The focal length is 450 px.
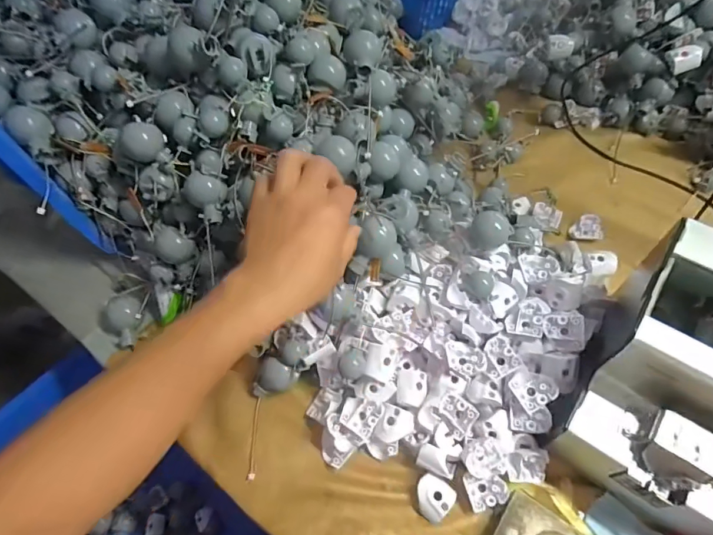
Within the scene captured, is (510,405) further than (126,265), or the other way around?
(126,265)

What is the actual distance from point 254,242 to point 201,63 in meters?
0.21

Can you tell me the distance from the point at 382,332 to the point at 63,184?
1.145ft

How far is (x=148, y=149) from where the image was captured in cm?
40.8

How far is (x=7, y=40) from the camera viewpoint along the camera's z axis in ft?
1.51

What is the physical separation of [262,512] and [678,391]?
1.113 feet

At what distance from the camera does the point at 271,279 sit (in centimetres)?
29.4

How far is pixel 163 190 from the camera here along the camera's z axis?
0.43 metres

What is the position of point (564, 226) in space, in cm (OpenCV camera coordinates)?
(24.8, -4.9, 53.3)

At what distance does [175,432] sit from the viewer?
11.32 inches

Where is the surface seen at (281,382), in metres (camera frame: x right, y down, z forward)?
(-0.070, 0.107, 0.415)

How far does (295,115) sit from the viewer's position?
43.0 cm

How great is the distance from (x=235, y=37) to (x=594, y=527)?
54.0cm

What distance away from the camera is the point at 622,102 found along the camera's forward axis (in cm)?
60.2

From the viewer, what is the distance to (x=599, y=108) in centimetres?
63.1

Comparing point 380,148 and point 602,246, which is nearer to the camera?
point 380,148

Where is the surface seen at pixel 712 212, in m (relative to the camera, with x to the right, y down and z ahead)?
(0.432, -0.067, 0.542)

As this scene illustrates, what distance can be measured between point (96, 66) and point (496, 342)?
478 mm

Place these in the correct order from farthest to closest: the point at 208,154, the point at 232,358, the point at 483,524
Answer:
the point at 208,154
the point at 483,524
the point at 232,358

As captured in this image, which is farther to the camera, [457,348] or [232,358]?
[457,348]

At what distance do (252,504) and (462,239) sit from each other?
0.30m

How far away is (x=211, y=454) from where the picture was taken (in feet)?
1.32

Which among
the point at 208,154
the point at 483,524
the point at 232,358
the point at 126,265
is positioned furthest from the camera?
the point at 126,265
